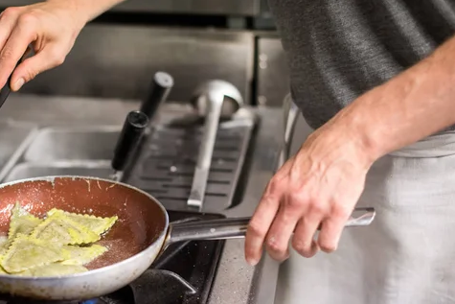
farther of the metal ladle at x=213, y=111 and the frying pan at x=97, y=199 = metal ladle
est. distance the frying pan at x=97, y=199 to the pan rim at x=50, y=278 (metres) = 0.24
